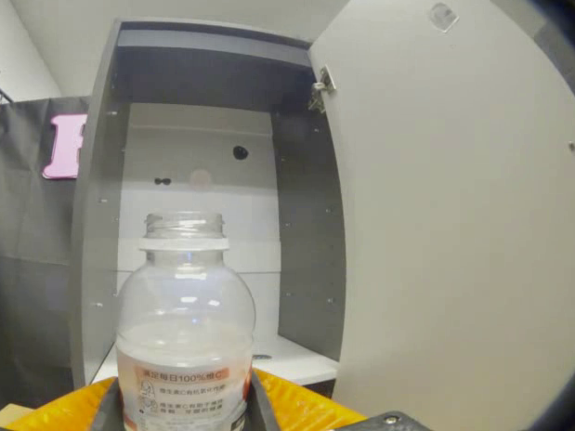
The estimated distance from the cabinet located at (215,67) to the spot at pixel (280,137) is 26.2cm.
The nearer to the camera, of the cabinet located at (215,67) and the spot at pixel (280,137), is the cabinet located at (215,67).
The depth of the spot at pixel (40,32) is 141.5cm.
In the comparison between the spot at pixel (43,132) and the spot at pixel (105,116), the closer to the camera is the spot at pixel (105,116).
From where the picture was taken, the spot at pixel (407,98) is about 32.6cm away.
The distance from the camera to the spot at pixel (85,83) is 230.0cm.
